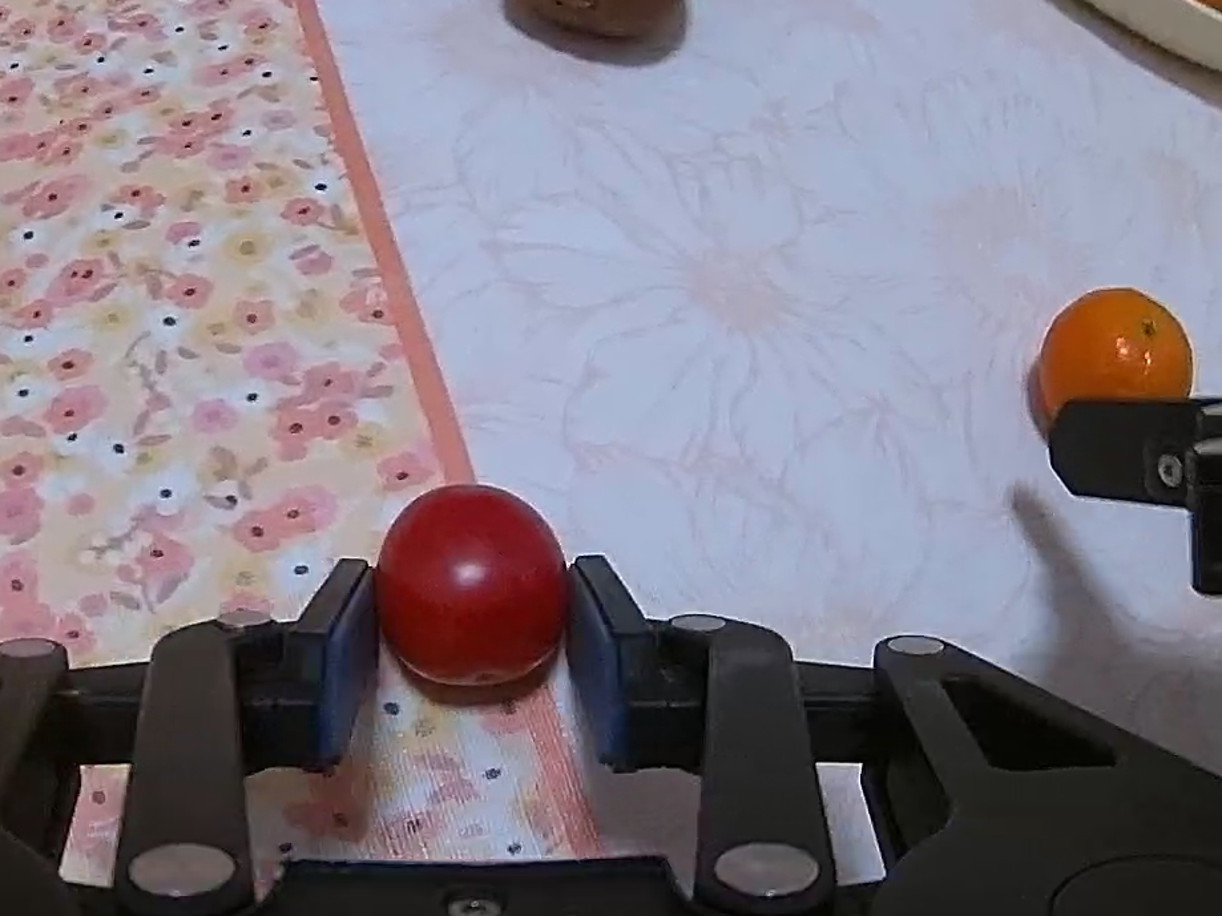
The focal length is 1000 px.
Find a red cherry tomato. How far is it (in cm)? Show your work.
Location: (474, 571)
Edge pixels: (471, 484), (471, 685)
Apparent size = 685 - 484 = 201 px
Physical size ≈ 3.1 cm
Depth = focal length · physical size / apparent size = 1000 · 3.1 / 201 = 15.4 cm
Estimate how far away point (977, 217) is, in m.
0.238
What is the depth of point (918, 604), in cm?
17.5
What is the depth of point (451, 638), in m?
0.145
